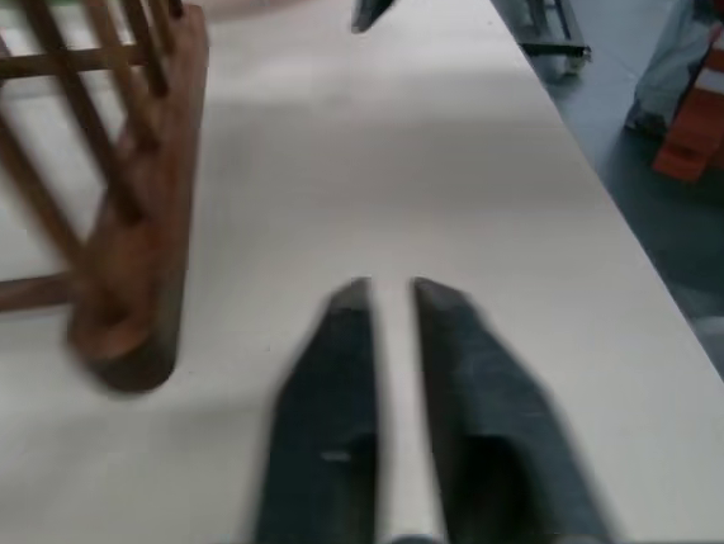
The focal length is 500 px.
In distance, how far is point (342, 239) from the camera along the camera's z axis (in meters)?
0.180

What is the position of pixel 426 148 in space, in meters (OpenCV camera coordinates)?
(0.028, -0.053, 0.215)

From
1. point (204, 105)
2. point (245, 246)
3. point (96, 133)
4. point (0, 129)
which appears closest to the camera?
point (0, 129)

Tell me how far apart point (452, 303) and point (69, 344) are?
0.105m

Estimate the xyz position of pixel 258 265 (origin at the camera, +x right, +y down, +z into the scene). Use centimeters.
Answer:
(-3.6, -0.2, 17.2)

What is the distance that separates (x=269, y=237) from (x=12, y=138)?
85mm

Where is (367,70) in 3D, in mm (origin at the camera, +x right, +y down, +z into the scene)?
(3, -106, 262)

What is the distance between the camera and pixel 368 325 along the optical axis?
8.1 cm

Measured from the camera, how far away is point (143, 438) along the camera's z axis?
0.131m

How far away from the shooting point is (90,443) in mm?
130

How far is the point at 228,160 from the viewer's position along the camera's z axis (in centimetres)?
21.3

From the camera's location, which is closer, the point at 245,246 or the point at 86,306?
the point at 86,306

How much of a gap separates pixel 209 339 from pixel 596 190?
154 mm

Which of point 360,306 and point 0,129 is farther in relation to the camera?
point 0,129

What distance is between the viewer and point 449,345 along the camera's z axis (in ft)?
0.253

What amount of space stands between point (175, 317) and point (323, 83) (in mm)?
155

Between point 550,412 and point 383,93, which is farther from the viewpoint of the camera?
point 383,93

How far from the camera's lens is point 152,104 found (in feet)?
0.655

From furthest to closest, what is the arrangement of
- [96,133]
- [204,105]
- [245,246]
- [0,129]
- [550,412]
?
[204,105] > [245,246] > [96,133] > [0,129] > [550,412]

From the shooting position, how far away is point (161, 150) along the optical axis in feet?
0.596

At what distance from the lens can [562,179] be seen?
0.201 meters

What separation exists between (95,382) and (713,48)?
136.3 cm

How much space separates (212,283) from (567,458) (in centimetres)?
13.0
